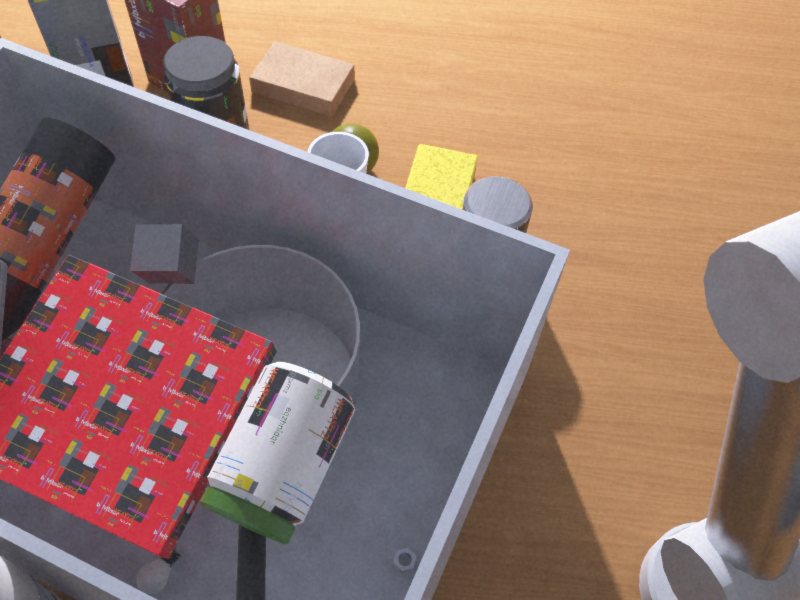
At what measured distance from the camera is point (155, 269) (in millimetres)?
746

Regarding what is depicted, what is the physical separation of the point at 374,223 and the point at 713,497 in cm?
37.7

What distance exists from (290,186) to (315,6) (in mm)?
523

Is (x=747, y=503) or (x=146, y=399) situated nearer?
(x=747, y=503)

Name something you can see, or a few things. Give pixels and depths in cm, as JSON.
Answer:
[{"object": "bulb", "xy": [156, 574], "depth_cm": 72.7}]

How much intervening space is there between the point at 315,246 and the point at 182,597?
36.2cm

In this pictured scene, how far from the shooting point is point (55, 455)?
2.200 feet

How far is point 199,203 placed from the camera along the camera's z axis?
886 millimetres

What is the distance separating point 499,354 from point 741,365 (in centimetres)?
34.6

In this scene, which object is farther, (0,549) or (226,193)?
(226,193)

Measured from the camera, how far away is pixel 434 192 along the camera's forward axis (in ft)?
3.154

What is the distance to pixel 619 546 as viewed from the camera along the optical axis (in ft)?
2.566

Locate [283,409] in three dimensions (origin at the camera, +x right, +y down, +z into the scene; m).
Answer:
(-0.086, 0.081, 0.603)

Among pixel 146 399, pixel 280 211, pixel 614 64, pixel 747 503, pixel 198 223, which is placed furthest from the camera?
pixel 614 64

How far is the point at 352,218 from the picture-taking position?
78.3 cm

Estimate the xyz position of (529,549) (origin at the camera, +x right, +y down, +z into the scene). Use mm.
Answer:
(124, 238, 778)

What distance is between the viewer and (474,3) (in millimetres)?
1213

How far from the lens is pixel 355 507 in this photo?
31.16 inches
